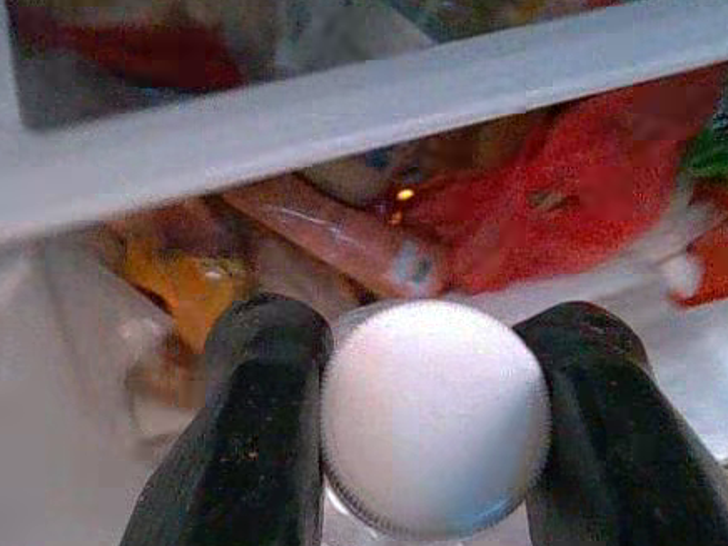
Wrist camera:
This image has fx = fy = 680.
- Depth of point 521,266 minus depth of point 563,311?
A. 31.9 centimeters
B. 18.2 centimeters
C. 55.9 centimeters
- A. 31.9 centimeters
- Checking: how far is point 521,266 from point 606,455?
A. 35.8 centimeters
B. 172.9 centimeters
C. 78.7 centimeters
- A. 35.8 centimeters
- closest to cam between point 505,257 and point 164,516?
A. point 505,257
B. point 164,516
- B. point 164,516
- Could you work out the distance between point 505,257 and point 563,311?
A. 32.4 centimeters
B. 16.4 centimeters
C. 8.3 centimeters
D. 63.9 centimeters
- A. 32.4 centimeters
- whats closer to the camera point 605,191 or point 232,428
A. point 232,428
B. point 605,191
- A. point 232,428
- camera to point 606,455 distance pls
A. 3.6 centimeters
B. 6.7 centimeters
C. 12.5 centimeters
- B. 6.7 centimeters
